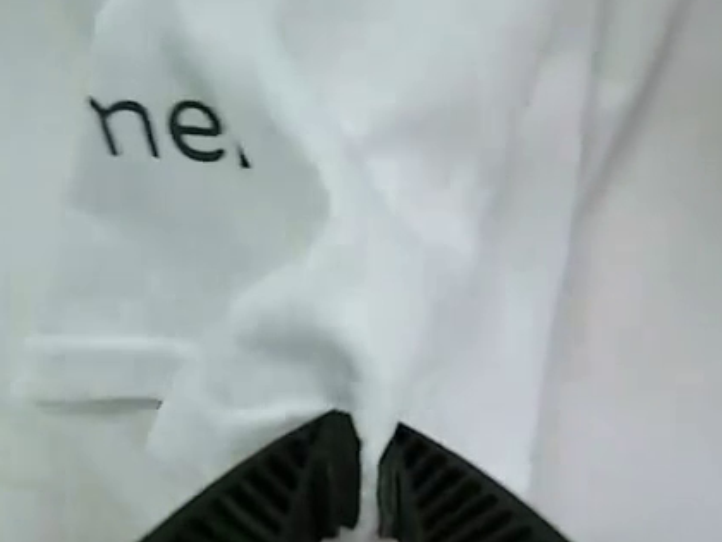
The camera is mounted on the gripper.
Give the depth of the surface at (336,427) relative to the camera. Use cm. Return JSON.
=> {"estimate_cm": 12.9}
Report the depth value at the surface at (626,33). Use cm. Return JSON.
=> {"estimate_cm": 16.8}
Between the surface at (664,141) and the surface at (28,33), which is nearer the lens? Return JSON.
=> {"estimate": "surface at (664,141)"}
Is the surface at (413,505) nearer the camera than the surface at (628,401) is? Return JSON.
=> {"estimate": true}
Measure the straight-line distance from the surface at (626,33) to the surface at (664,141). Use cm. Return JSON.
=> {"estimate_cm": 2.4}
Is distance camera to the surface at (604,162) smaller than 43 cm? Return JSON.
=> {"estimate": true}
